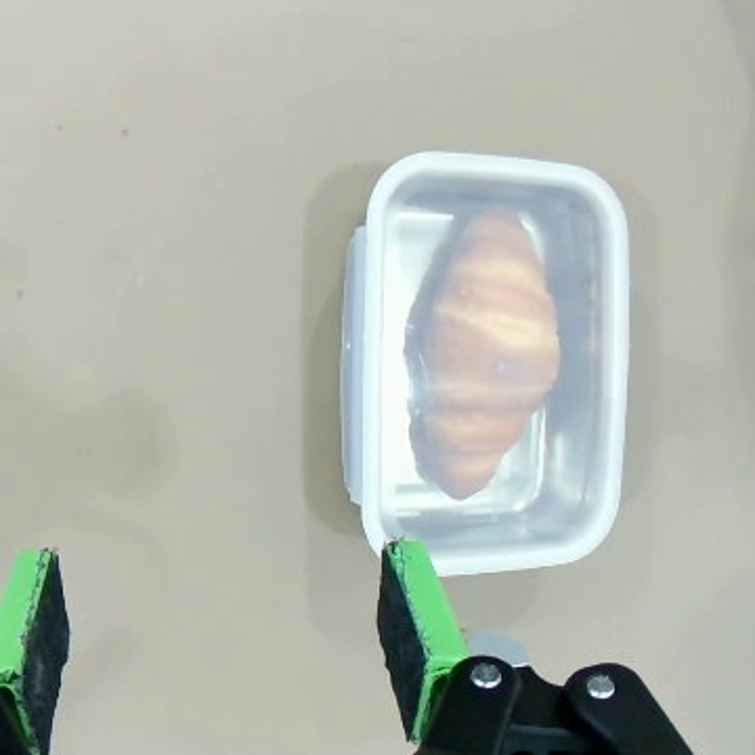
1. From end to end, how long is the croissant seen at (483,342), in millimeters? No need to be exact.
Roughly 140 millimeters
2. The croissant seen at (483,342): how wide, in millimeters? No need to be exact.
Roughly 80 millimeters
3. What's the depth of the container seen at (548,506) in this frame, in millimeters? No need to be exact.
Roughly 395 millimeters
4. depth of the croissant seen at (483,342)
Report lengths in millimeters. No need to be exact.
Roughly 389 millimeters
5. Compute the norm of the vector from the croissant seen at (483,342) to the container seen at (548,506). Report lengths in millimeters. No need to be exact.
Roughly 98 millimeters
